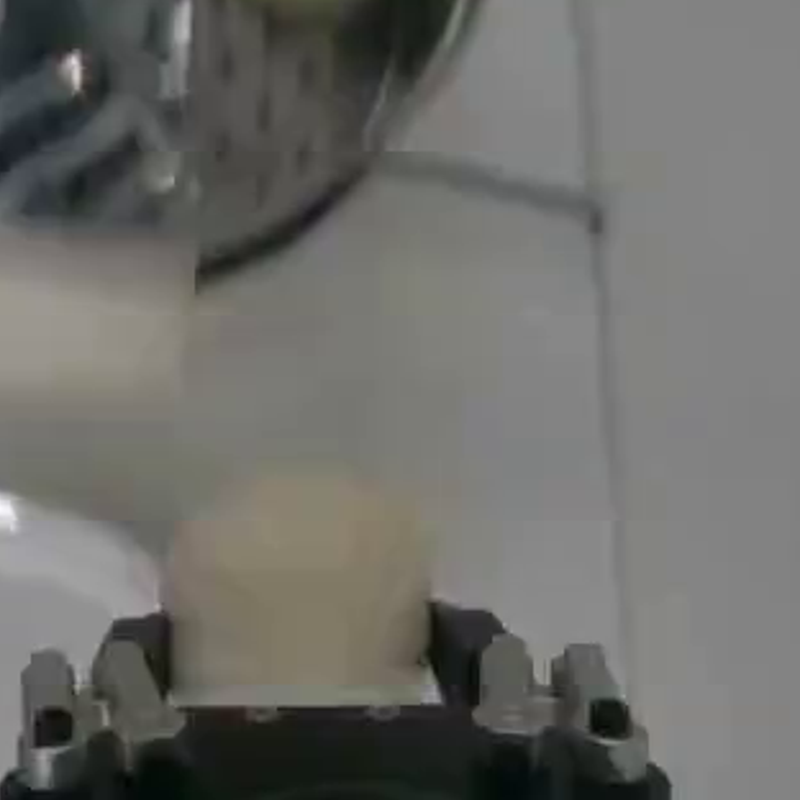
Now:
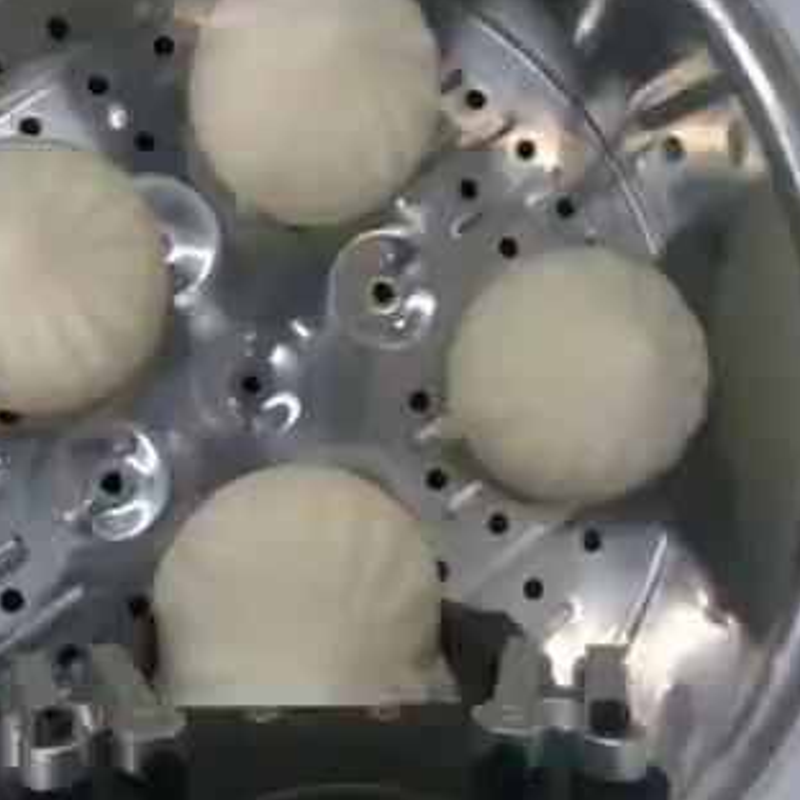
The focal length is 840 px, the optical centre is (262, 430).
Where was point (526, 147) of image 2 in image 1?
out of view
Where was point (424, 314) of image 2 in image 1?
out of view
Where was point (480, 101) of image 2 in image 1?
out of view
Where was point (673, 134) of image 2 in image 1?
out of view
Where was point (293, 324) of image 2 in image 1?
out of view
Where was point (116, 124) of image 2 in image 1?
out of view
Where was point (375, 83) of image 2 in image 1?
out of view
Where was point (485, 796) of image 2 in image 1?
on the gripper
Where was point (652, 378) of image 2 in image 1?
out of view
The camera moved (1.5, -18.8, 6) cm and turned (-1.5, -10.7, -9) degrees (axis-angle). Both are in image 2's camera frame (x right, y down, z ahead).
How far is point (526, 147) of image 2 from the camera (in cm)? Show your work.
Match in image 1: out of view, so can't triangulate
Depth ≈ 26.5 cm
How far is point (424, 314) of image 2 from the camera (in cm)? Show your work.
Match in image 1: out of view, so can't triangulate
Depth ≈ 25.6 cm
